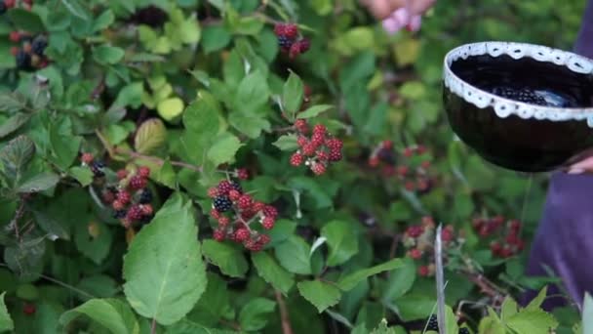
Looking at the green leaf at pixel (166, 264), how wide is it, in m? approximately 0.056 m
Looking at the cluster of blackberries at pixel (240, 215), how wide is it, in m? approximately 0.057 m
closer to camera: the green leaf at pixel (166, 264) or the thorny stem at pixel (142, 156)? the green leaf
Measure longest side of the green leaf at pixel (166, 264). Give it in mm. approximately 89 mm
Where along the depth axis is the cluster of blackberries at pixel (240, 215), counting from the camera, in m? approximately 0.923 m
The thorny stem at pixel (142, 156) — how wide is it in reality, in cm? approximately 0.3 cm
